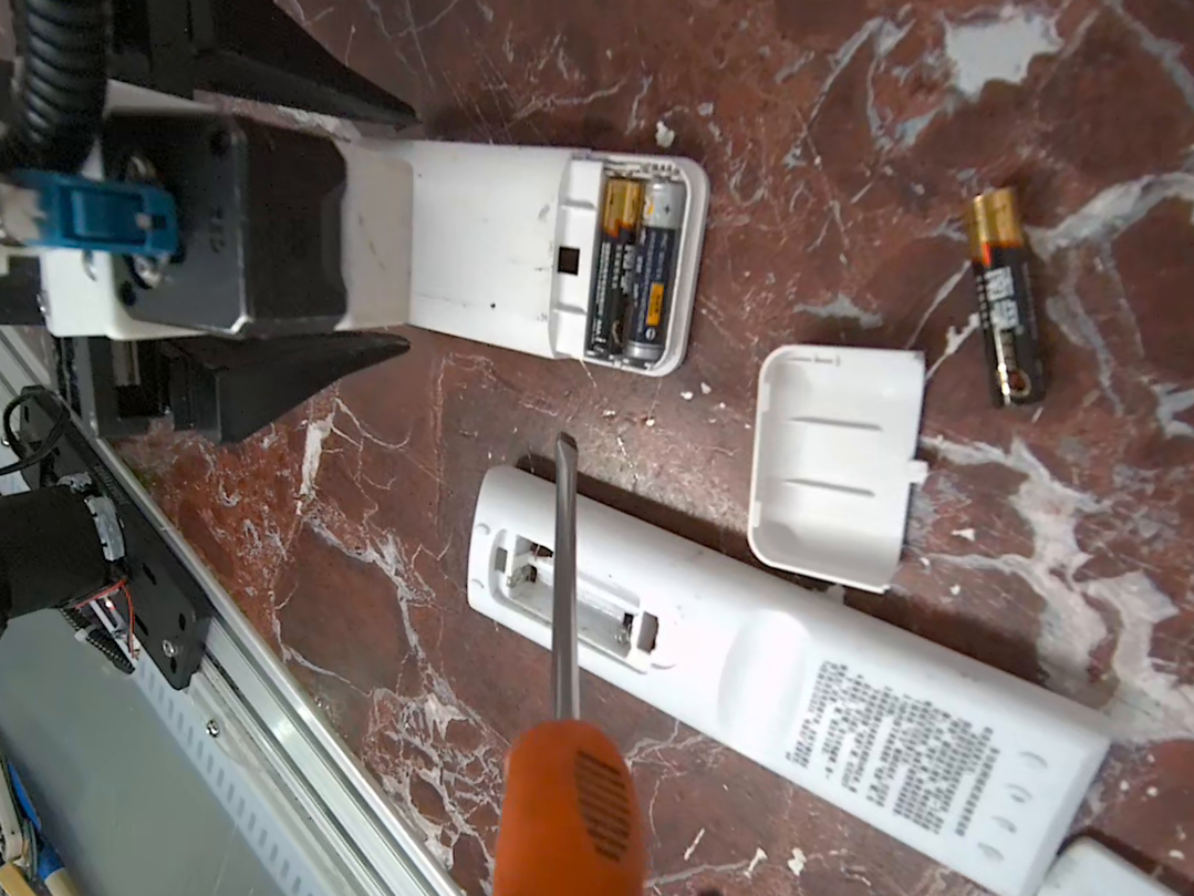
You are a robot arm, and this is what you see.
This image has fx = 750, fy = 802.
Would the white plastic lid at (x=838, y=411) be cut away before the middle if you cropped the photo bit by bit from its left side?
No
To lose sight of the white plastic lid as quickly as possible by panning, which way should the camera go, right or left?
Left
